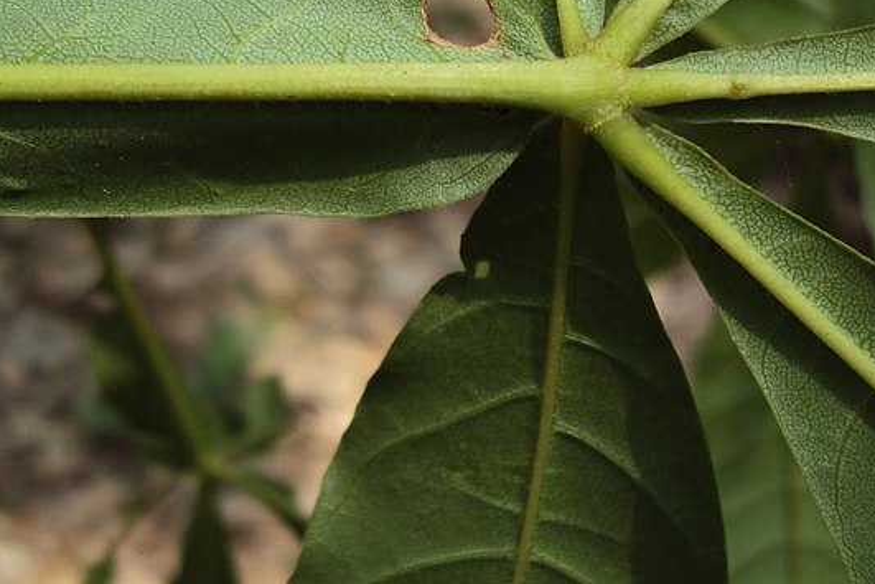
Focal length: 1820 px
Does point (421, 169) fall at a range of less than 5in from the camera? Reply YES or NO.
=> NO
What's the camera's distance to point (577, 106)? [inches] Answer in a sentence.
=> The photo places point (577, 106) at a depth of 10.5in.
For the log: distance between point (577, 106) and the green stem at (154, 352)? [inches] Answer in a sentence.
=> Measured point to point, point (577, 106) and the green stem at (154, 352) are 5.9in apart.
I'd like the distance from the camera to the green stem at (154, 352). [inches] Answer in a sentence.
=> Judging by eye, the green stem at (154, 352) is 15.0in from the camera.
What's the distance between point (109, 360) and point (627, 40)? [inches] Answer in a sentence.
=> In the real scene, point (109, 360) and point (627, 40) are separated by 7.0in, point to point.
Check: point (627, 40) nearer than 20in to camera? Reply YES or NO.
=> YES
How far from the camera would you say point (109, 360) is? [inches] Answer in a sentence.
=> The distance between the lens and point (109, 360) is 15.7in.
